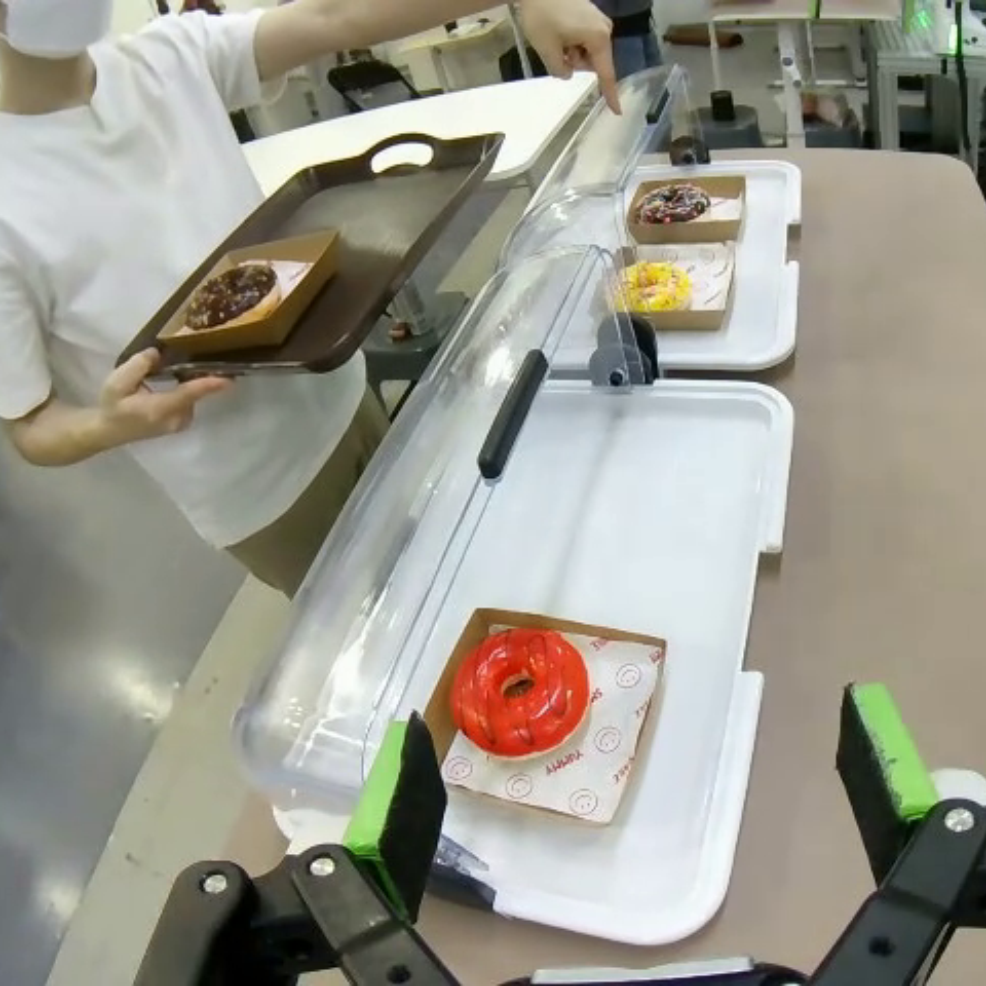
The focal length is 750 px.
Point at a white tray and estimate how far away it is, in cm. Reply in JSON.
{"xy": [648, 491], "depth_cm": 60.4}
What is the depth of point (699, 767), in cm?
44.4
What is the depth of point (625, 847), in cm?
41.8
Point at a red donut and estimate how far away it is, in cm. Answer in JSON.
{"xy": [520, 693], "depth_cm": 47.4}
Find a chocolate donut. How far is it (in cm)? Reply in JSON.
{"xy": [237, 288], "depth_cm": 56.9}
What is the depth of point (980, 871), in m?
0.086
